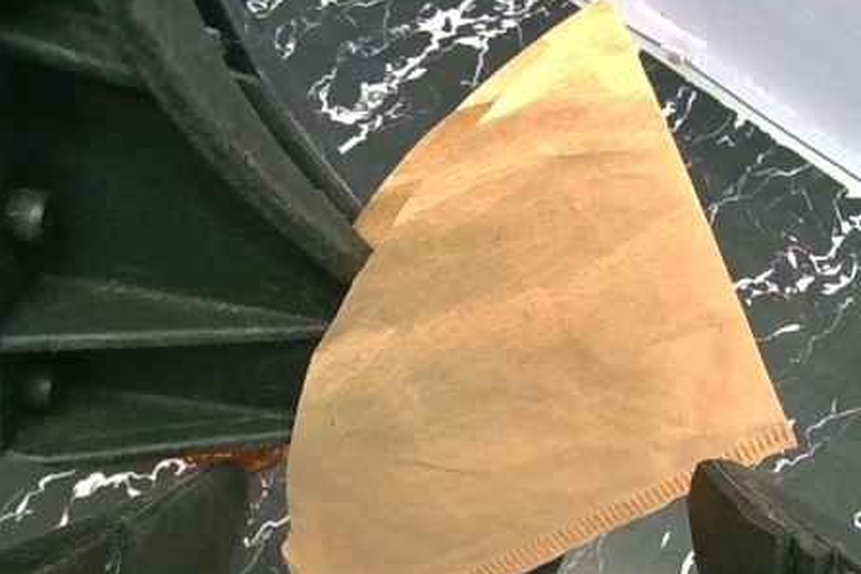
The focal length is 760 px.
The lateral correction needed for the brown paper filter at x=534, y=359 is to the right.
